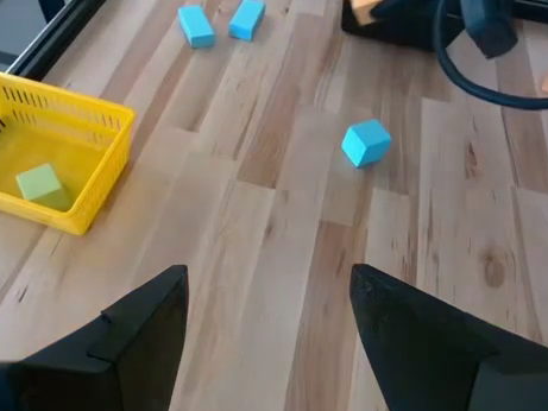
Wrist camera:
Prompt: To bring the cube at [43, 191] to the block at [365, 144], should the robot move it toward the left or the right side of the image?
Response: right

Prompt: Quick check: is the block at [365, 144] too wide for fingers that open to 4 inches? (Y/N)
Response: N

